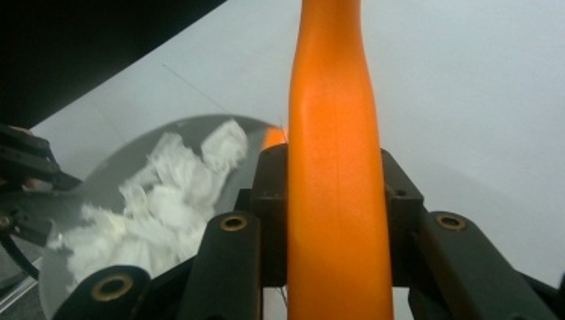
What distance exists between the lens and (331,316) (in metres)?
0.070

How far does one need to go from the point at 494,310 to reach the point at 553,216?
181mm

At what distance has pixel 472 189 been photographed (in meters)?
0.203

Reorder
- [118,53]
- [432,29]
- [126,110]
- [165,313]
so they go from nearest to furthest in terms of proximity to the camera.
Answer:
[165,313] < [432,29] < [126,110] < [118,53]

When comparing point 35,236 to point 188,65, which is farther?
point 188,65

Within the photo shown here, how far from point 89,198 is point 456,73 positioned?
1.011 ft

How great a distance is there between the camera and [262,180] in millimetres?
88

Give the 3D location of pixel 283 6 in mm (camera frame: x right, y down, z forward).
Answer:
(1, -194, 409)

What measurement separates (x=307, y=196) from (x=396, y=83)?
233 millimetres

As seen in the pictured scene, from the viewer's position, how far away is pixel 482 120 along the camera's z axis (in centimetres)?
23.1

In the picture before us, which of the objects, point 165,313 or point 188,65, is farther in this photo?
point 188,65

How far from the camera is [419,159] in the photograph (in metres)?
0.228

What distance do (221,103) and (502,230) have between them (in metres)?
0.260

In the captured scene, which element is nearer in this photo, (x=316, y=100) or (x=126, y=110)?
(x=316, y=100)

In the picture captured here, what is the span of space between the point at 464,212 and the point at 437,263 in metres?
0.156

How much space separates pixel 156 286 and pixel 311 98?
2.19 inches

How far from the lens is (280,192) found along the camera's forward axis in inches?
3.26

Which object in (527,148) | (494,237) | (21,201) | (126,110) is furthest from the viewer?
(126,110)

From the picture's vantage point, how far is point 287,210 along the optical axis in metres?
0.080

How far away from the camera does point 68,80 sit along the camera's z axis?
1.548 feet

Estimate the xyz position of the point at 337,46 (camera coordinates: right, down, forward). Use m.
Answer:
(0.015, -0.031, 0.088)

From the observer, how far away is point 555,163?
19.8cm

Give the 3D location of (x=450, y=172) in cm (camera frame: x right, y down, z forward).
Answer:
(11.2, 0.8, 21.4)
